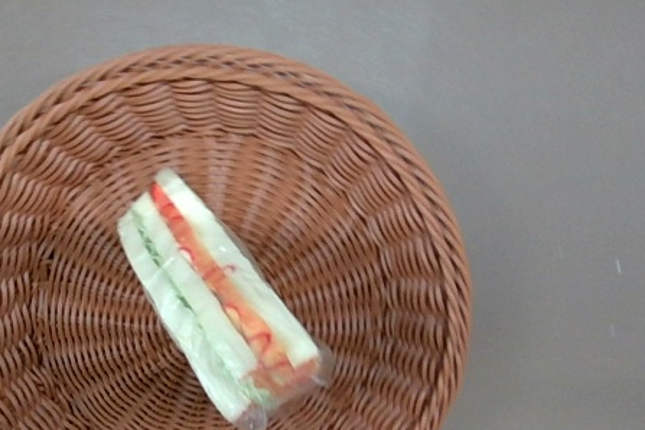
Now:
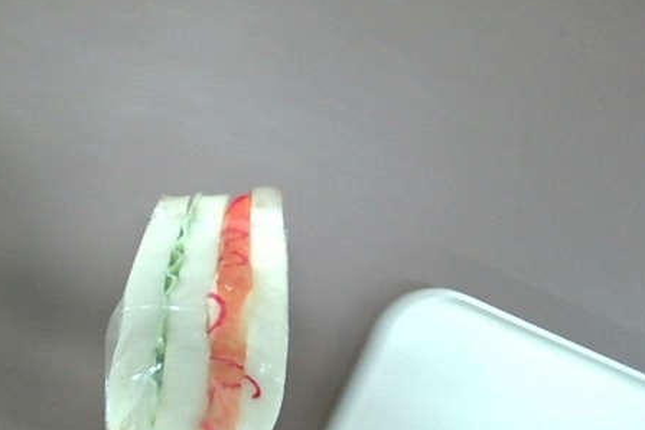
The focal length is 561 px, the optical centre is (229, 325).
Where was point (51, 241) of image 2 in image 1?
[511, 210]
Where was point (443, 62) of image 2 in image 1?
out of view
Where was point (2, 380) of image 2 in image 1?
[487, 338]
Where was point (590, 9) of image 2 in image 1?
out of view
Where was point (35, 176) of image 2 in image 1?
[489, 160]
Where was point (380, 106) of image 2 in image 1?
out of view
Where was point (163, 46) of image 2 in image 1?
[587, 2]
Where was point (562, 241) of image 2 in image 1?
out of view
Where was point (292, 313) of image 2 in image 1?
out of view
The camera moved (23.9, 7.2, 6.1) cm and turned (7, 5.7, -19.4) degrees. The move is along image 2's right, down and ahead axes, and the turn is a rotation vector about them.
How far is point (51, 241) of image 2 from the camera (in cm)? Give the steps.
Match in image 1: (511, 210)
Lens distortion: small
With the camera's turn undone = (511, 210) rotated by (-7, -5.7, 19.4) degrees = (453, 368)
Shift in x = 453 - 51 = 402 px
Pixels from centre = 453 - 229 = 224 px
Depth = (focal length * move right - pixels from centre * move ahead) / shift = (561 * 23.9 - 224 * 6.1) / 402 = (13407.9 - 1366.4) / 402 = 12041.5 / 402 = 30.0 cm
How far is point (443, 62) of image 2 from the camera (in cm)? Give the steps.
Match in image 1: out of view, so can't triangulate
Depth by eye ≈ 28.5 cm
